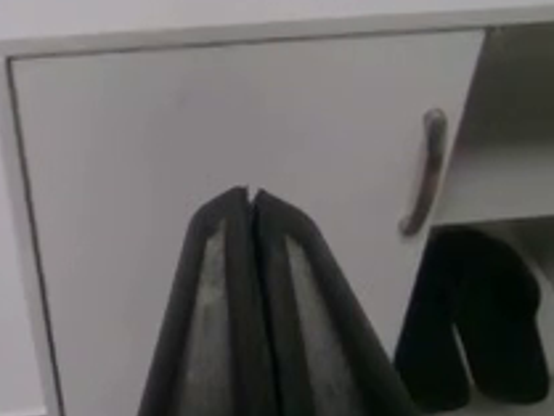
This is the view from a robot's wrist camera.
The estimated depth of the spot at (149, 200) from the camera is 451mm.
From the viewpoint, the spot at (536, 332) is farther than the spot at (131, 279) by approximately 326mm.
The spot at (417, 91) sits 454mm from the camera.
The z-distance from the camera to the spot at (481, 157) is 675mm.
